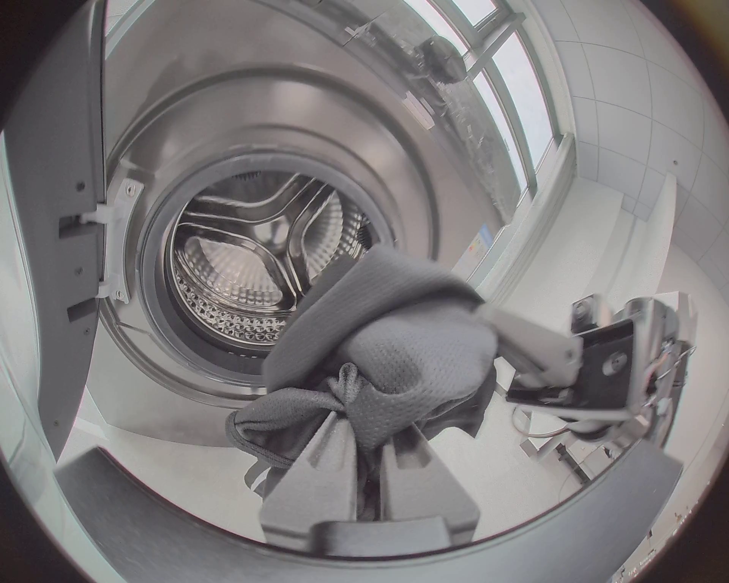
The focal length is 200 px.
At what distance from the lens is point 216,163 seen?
0.121 metres

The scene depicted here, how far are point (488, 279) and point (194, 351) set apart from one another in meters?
2.035

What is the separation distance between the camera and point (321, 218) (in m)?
0.478

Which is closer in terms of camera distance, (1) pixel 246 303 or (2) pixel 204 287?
(2) pixel 204 287

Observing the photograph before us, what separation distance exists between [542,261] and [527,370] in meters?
2.473

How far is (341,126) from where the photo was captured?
15.0 cm

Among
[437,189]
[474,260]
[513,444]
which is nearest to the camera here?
[437,189]

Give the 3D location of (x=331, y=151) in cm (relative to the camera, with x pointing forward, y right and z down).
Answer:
(16.2, -3.1, -13.2)

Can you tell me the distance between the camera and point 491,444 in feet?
3.022

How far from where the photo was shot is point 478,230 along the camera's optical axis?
291 mm

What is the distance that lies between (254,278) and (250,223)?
14.7 cm

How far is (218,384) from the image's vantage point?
23.9cm

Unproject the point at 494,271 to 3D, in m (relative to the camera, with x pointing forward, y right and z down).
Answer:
(1.648, 1.223, -0.184)

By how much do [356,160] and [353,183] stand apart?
2.6cm

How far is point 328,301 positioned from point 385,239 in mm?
173

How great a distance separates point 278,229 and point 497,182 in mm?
446

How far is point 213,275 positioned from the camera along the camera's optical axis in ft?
1.345

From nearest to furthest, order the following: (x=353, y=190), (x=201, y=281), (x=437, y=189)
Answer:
(x=353, y=190) < (x=437, y=189) < (x=201, y=281)

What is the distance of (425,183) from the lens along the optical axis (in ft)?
0.701

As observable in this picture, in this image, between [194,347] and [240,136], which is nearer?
[240,136]

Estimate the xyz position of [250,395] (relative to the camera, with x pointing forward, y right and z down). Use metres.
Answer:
(0.280, -0.193, 0.177)

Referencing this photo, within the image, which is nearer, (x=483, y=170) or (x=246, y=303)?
(x=483, y=170)

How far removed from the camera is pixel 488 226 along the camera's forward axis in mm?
298
